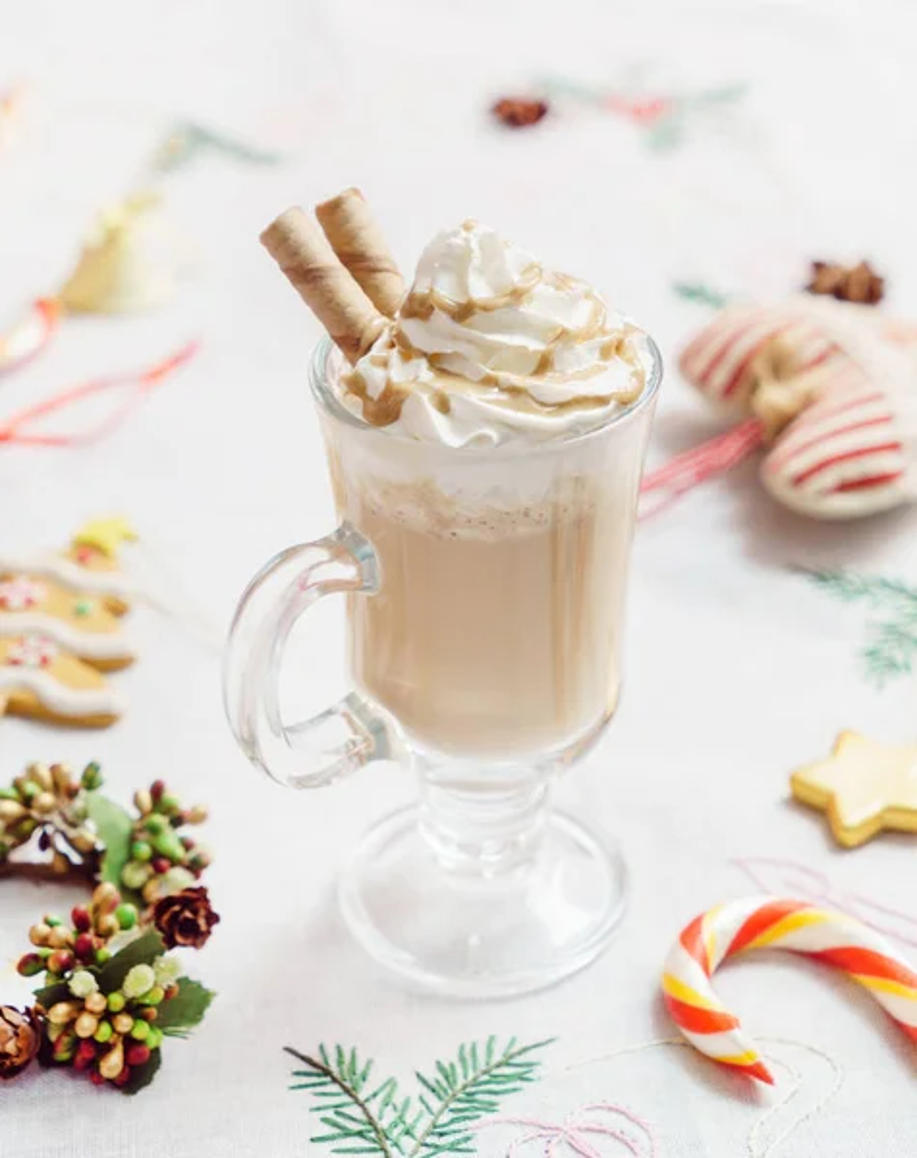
The whipped cream swirl seen at [495, 350] is how far from the camera (centimeters)? No need to be exact. Write numbers in words. -> Fifty-two centimetres
What distance separates the layered coffee drink seen at [493, 500] from the camera (centimeters)? No need to be exact. Write numbers in words. -> Fifty-two centimetres
Depth to the wafer stick seen at [323, 282], please. Use centimeters. No need to be exact. Write numbers in words. -> Fifty-four centimetres
Is the surface at [858, 722] located more distant from the camera compared to the surface at [526, 558]? -> Yes
At what distance from the camera does the surface at [321, 879] appear (centimeters)? No need to be exact. Write numbers in words. -> Sixty-one centimetres
